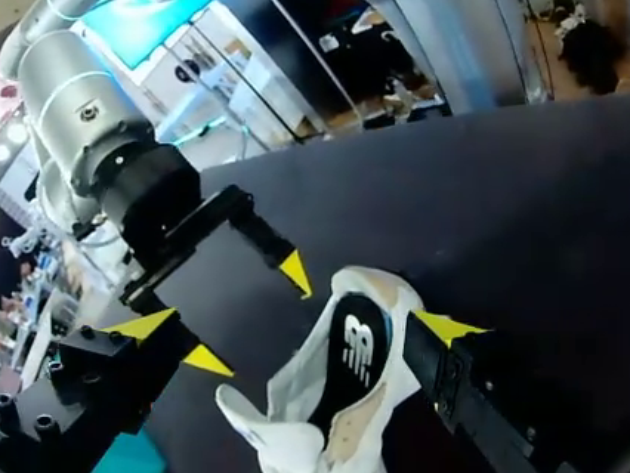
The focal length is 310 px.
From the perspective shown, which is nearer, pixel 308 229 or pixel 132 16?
pixel 308 229

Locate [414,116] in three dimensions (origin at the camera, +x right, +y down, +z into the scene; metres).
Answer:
(0.404, -0.466, 1.131)

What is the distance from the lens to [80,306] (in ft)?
6.21

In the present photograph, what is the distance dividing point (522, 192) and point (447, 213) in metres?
0.10

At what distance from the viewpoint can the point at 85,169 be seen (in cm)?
19.0

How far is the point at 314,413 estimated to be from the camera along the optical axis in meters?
0.26

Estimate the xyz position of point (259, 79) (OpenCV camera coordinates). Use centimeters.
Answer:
(-37.2, -106.9, 191.7)

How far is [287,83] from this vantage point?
6.204ft

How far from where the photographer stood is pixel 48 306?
5.669ft

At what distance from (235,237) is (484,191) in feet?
1.45

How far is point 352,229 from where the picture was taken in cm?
42.3

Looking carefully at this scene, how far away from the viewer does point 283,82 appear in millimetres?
1884

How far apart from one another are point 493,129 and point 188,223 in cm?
39.2

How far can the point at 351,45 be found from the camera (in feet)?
5.78

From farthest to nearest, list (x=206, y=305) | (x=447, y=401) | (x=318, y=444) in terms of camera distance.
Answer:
(x=206, y=305)
(x=318, y=444)
(x=447, y=401)

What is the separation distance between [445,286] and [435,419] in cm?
13.5

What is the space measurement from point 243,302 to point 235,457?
239mm

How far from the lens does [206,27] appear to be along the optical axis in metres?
2.53

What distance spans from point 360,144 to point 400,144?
3.34 inches

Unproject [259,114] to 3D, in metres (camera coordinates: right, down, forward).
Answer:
(-0.371, -0.818, 1.972)

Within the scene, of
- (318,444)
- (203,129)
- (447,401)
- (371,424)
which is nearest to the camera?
(447,401)

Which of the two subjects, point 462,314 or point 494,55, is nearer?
point 462,314

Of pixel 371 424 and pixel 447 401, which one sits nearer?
pixel 447 401
